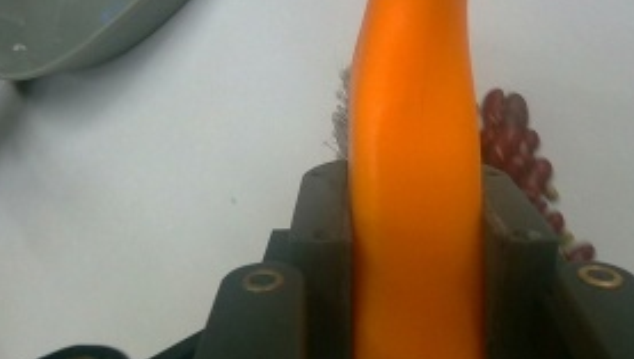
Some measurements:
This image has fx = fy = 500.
Prompt: What's the distance between pixel (616, 124) and the handle at (419, 163)?
Response: 12.2 centimetres.

Prompt: What is the direct line distance between pixel (159, 156) and pixel (454, 10)?
Response: 20.7 centimetres.

Prompt: Which of pixel (321, 181) and pixel (616, 124) is the camera farther from?
Response: Pixel (616, 124).

Prompt: Estimate the camera's range to pixel (319, 115).
Response: 22.5 centimetres.

Prompt: Estimate depth: the handle at (419, 163).
Response: 8.2 centimetres.

Prompt: Figure out whether pixel (545, 353) or pixel (159, 156) is nearer the camera.
Response: Pixel (545, 353).

Prompt: Give me the depth of pixel (56, 170).
Response: 30.0 centimetres.

Prompt: Distance of pixel (454, 10) from the lens?
Response: 8.7 centimetres.

